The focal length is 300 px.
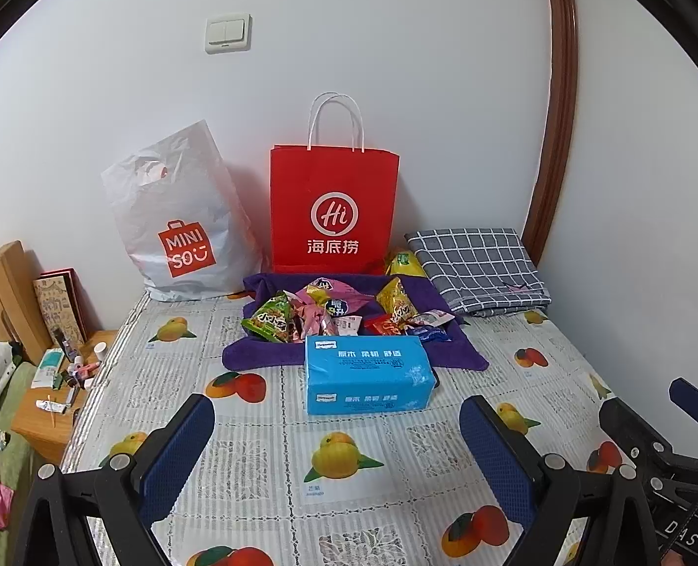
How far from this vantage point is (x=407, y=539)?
0.211 meters

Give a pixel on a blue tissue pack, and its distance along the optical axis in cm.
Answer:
(367, 379), 33.1 cm

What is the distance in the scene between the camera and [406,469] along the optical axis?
284 millimetres

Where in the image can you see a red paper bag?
(335, 205)

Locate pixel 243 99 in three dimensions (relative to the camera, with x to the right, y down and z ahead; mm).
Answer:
(-201, -368, 492)

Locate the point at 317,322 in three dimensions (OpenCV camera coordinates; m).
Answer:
(-0.045, 0.057, 0.431)

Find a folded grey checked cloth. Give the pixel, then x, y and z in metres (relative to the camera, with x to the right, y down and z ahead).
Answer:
(480, 269), at (0.305, -0.035, 0.658)

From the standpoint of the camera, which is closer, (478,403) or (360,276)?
(478,403)

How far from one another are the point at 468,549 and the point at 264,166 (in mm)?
693

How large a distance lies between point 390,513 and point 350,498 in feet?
0.146

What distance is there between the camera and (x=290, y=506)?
23.4 centimetres

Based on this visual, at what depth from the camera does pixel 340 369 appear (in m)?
0.339

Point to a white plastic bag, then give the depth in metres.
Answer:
(180, 215), 0.439 metres

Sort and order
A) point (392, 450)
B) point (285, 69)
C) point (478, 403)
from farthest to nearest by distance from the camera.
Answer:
point (285, 69) > point (392, 450) > point (478, 403)

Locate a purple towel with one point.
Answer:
[263,357]

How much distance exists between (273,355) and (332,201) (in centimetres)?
28.6

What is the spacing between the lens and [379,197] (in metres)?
0.542

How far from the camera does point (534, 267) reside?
70.8 cm

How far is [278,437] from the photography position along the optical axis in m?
0.309

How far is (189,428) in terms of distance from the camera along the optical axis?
81 millimetres

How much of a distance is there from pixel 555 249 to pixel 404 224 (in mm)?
444

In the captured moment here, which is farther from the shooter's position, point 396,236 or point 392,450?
point 396,236

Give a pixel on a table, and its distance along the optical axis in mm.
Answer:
[352, 521], 227 mm
